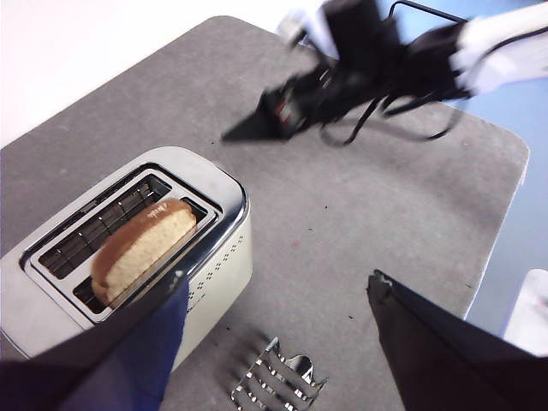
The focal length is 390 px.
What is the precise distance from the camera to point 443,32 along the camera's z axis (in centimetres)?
35.8

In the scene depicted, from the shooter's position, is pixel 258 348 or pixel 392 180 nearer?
pixel 258 348

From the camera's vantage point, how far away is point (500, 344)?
8.4 centimetres

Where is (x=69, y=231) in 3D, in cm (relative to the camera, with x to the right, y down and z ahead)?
(-21.1, 2.6, 39.2)

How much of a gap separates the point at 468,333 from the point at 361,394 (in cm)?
43.8

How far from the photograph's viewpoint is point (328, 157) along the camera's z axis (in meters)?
0.712

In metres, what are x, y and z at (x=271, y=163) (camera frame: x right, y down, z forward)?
(-0.017, -0.077, 0.699)

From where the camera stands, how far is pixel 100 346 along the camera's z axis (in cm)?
8.3

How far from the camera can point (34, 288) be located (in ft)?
1.153

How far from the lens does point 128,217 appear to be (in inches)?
17.66

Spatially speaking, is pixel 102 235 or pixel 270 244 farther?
pixel 270 244

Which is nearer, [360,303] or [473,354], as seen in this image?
[473,354]

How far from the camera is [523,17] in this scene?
1.087 feet

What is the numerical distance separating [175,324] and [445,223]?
59.3 cm

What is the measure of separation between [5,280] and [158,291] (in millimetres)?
328

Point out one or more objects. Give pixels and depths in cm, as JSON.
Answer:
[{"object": "bread", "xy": [141, 248], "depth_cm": 34.6}]

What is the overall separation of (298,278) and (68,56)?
0.578 metres

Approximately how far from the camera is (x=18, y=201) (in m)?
0.622
